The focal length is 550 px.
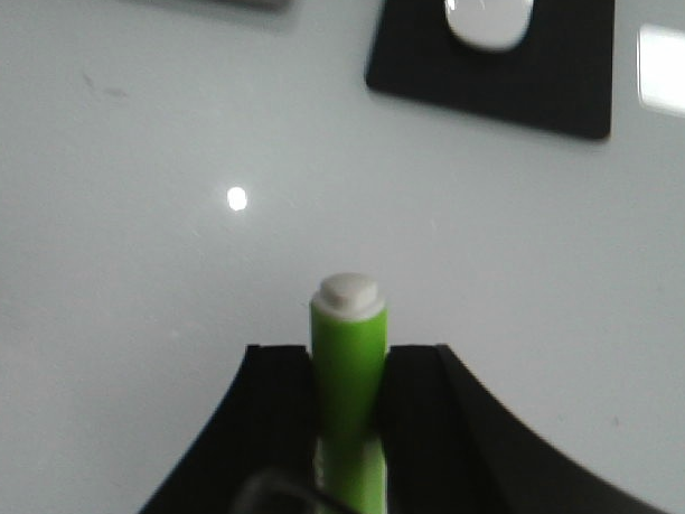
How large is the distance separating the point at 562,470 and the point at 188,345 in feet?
0.814

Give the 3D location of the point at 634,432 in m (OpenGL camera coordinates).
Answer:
(0.152, -0.092, -0.294)

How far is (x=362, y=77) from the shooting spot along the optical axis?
1.247 feet

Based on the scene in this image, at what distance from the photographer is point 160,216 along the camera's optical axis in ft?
1.072

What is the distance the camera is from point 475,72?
385mm

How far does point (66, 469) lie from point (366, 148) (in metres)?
0.243

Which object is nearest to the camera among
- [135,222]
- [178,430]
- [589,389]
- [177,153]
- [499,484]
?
[499,484]

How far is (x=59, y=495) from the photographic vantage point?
0.264 m

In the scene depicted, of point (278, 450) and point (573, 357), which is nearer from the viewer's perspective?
point (278, 450)

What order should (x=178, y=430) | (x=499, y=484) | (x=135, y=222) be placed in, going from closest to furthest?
1. (x=499, y=484)
2. (x=178, y=430)
3. (x=135, y=222)

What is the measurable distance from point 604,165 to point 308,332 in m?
0.224

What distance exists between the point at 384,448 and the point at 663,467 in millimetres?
260

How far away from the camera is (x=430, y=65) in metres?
0.384

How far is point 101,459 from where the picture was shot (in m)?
0.271

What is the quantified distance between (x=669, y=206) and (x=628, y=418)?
0.142 metres

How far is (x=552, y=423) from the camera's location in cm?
29.3

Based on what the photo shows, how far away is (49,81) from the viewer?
0.361 meters

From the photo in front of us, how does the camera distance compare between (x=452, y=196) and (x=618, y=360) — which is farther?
(x=452, y=196)

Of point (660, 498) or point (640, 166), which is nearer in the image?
point (660, 498)

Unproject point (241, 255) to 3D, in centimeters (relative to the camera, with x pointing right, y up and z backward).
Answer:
(-5.9, 0.1, -32.0)

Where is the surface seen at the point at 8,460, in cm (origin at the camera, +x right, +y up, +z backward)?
(-16.0, -9.8, -26.8)

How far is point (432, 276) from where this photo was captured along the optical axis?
12.73 inches

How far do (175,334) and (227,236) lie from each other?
6.3 centimetres
